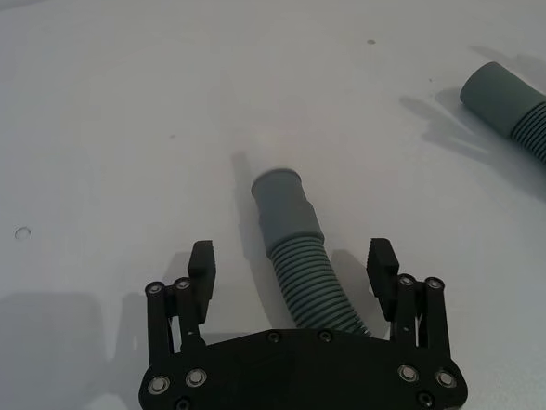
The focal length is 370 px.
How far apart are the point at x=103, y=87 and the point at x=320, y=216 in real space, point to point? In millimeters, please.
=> About 158 mm apart.
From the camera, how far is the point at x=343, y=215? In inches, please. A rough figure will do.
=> Somewhere near 7 in.
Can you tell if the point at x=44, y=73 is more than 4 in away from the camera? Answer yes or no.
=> Yes
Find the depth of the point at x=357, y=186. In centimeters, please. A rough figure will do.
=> Around 19 cm.
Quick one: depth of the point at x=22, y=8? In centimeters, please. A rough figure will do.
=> Close to 28 cm.
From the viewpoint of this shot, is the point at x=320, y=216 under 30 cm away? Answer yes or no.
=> Yes
